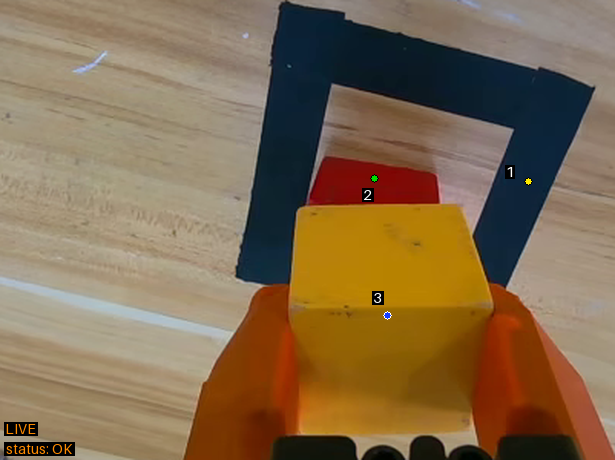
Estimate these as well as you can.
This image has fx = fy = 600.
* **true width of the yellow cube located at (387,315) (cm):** 3.9
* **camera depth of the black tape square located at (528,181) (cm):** 20.9
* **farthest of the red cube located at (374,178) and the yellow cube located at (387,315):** red cube
